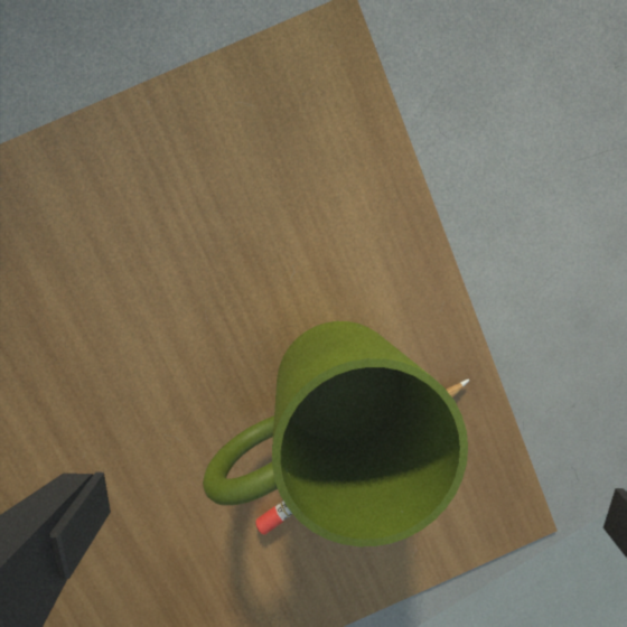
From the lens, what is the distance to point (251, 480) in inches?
6.28

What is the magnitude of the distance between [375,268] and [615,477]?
7.81 inches

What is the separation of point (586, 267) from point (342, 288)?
0.460ft

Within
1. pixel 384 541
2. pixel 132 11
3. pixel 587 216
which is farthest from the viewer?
pixel 587 216

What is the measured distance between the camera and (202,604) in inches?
9.73

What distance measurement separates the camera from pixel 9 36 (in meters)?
0.204

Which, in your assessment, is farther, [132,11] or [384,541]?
[132,11]

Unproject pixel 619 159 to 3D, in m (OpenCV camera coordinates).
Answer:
(0.169, -0.085, 0.232)

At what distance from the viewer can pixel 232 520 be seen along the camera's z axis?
242 mm

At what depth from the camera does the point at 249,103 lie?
213 mm

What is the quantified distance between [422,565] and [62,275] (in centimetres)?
26.3

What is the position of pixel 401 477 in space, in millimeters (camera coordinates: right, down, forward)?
(38, 71, 183)

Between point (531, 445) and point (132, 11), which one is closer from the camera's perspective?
point (132, 11)

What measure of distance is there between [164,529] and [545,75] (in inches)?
12.82

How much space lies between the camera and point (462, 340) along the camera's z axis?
0.237m

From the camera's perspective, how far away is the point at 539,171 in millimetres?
230

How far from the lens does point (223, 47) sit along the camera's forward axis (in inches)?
8.23

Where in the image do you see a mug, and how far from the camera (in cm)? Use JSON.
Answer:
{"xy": [352, 440], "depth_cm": 23.4}
